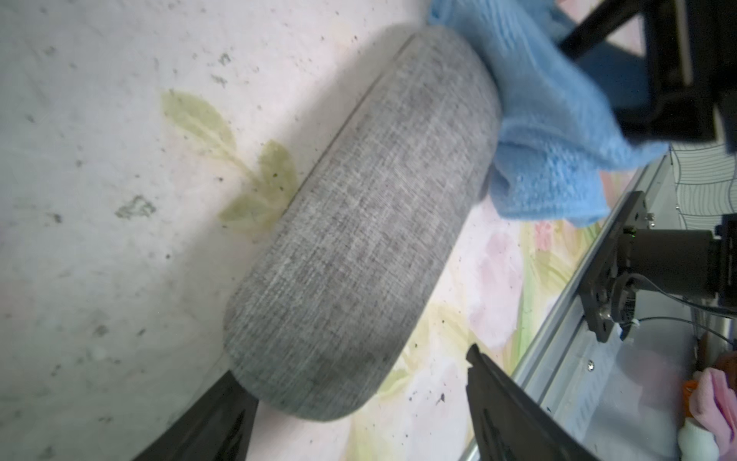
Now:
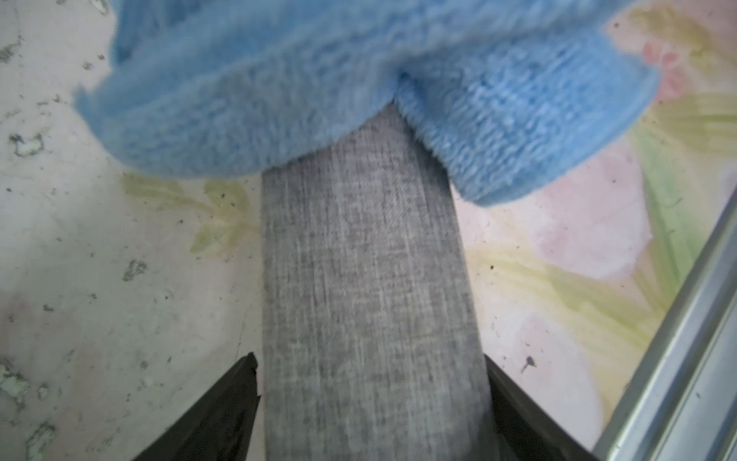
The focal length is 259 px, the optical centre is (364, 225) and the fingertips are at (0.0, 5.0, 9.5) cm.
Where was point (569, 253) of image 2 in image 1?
[481, 325]
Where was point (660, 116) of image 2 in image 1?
[537, 257]
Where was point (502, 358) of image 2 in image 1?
[428, 391]
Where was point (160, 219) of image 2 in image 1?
[196, 164]
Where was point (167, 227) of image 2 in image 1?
[202, 178]
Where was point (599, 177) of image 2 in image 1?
[506, 281]
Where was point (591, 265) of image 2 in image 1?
[488, 338]
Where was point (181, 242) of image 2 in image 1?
[211, 202]
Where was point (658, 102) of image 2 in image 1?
[538, 249]
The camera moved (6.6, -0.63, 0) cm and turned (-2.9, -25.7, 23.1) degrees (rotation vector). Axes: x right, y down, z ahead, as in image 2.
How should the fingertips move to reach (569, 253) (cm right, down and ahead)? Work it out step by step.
Match in image 1: (481, 325)
Lens distortion: small
Corrected for the turn = (481, 325) rotated by (2.9, 25.7, -23.1) degrees = (714, 245)
Disparity in x = 714 − 569 = 145 px
Pixels from centre = 714 − 364 = 350 px
Depth = (focal length × move right − pixels from centre × move ahead) / disparity = (259 × 6.6 − 350 × 0) / 145 = (1709.4 − 0) / 145 = 1709.4 / 145 = 11.8 cm
Right of the camera = (x − centre x) × depth / focal length = (569 − 364) × 11.8 / 259 = 9.3 cm
Down from the camera = (y − centre y) × depth / focal length = (253 − 225) × 11.8 / 259 = 1.3 cm
Offset = (right, down, depth) − fingertips = (9.3, 1.3, 11.8) − (0.0, 5.0, 9.5) = (9.3, -3.7, 2.3) cm
Between the fingers? no
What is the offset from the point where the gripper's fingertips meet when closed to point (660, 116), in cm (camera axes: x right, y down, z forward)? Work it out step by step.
Match in image 1: (537, 257)
Lens distortion: small
Corrected for the turn = (537, 257) rotated by (2.9, 25.7, -23.1) degrees = (794, 111)
Disparity in x = 794 − 660 = 134 px
Pixels from centre = 794 − 364 = 430 px
Depth = (focal length × move right − pixels from centre × move ahead) / disparity = (259 × 6.6 − 430 × 0) / 134 = (1709.4 − 0) / 134 = 1709.4 / 134 = 12.8 cm
Right of the camera ≈ 14.8 cm
Down from the camera ≈ -5.1 cm
Offset = (right, down, depth) − fingertips = (14.8, -5.1, 12.8) − (0.0, 5.0, 9.5) = (14.8, -10.1, 3.3) cm
Between the fingers? no
